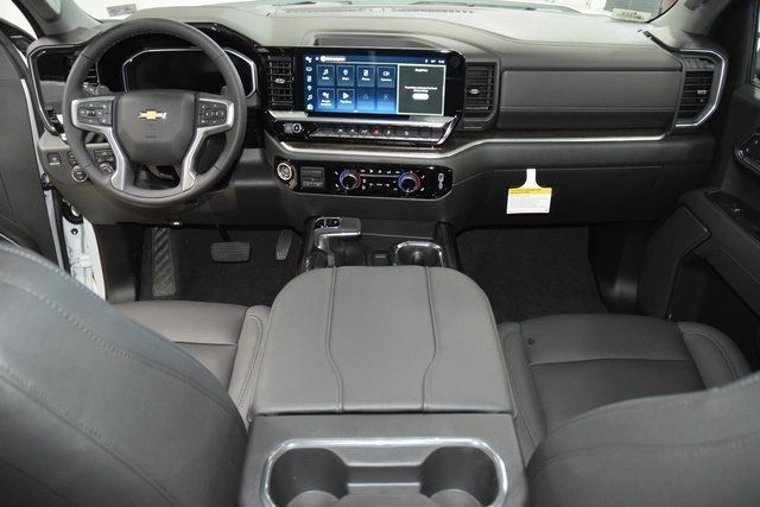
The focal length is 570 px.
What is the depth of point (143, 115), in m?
1.147
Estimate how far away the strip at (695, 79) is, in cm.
134.5
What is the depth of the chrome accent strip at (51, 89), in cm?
131.9
